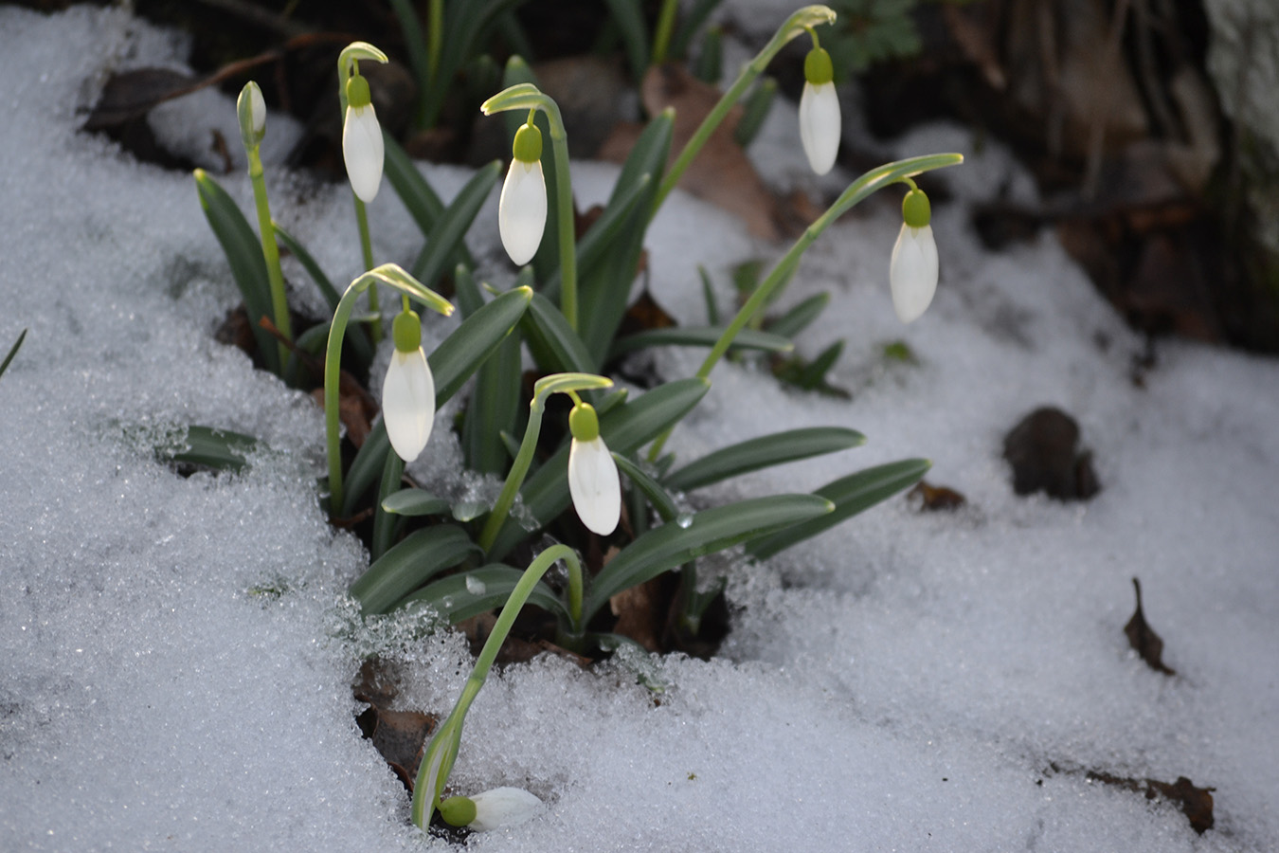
Determine the physical width of the clump of snowdrop plant near (568, 366). I need it in mm. Return JSON. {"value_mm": 130}
Give your best guess for how wide the snowdrop flower near (408, 390) is. I need it in mm. Return JSON. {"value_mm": 8}
When you look at this photo, can you tell me which of the two, the snowdrop flower near (408, 390) or the green leaf near (697, 541), is positioned farther away from the camera that took it? Return JSON. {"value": "green leaf"}
What depth would a depth sensor at the camera report for the clump of snowdrop plant near (568, 366)? I need it in mm. Return JSON. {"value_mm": 277}
Checking: how far is the green arching stem near (807, 241) from my camera right now? I need it in mm. Return JSON. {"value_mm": 261}
